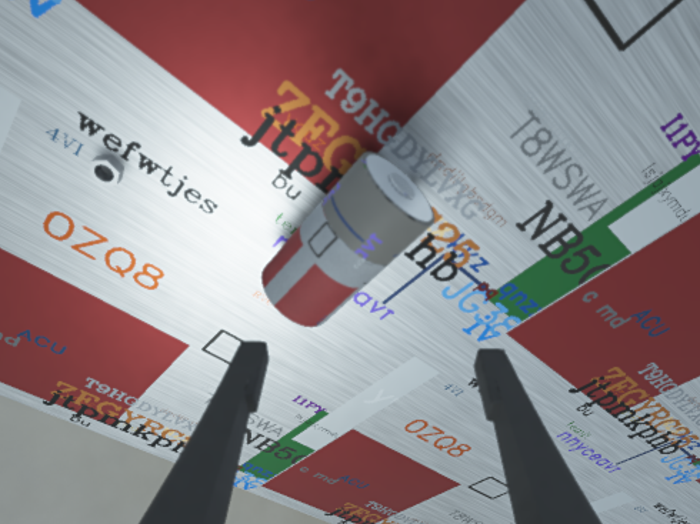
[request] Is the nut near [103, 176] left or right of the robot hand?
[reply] Left
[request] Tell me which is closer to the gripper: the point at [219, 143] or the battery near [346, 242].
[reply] The battery near [346, 242]
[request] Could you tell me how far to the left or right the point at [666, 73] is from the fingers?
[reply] 9.1 cm to the right
